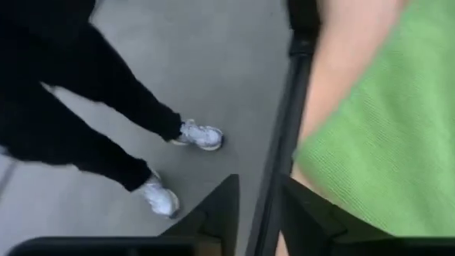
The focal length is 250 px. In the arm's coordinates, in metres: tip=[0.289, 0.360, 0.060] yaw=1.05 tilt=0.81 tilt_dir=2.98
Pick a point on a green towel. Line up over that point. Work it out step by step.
Green towel: at (392, 158)
Going straight down, the gripper lands at: (290, 205)
Gap right in the picture ≈ 0.070 m
Gap up in the picture ≈ 0.027 m
Picture right, in the arm's axes = (cos(yaw), sin(yaw)) = (cos(1.05), sin(1.05)) = (0.498, 0.867)
Picture up, in the arm's axes = (-sin(yaw), cos(yaw)) = (-0.867, 0.498)
Move = gap right × picture right + gap up × picture up = 0.070 × (0.498, 0.867) + 0.027 × (-0.867, 0.498) = (0.011, 0.074) m
Target = tip + move = (0.289, 0.360) + (0.011, 0.074) = (0.300, 0.434) m
Length of the move = √(0.011² + 0.074²) = 0.075 m
Lined up before moving (within 0.02 m)? 0.075 ≥ 0.02, so no
